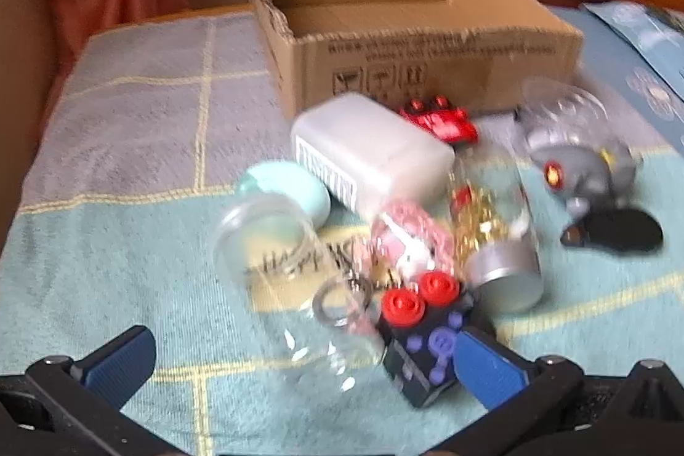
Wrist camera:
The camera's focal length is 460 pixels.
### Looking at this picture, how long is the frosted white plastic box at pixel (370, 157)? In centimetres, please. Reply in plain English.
Tip to tip, the frosted white plastic box at pixel (370, 157) measures about 9.6 cm.

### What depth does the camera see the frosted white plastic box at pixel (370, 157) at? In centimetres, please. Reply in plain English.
The camera is separated from the frosted white plastic box at pixel (370, 157) by 25.0 cm.

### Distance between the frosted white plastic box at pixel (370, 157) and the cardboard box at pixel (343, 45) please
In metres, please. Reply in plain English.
The distance of the frosted white plastic box at pixel (370, 157) from the cardboard box at pixel (343, 45) is about 0.081 m.

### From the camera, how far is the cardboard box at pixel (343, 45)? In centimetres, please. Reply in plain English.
The distance from the camera to the cardboard box at pixel (343, 45) is 27.5 cm.

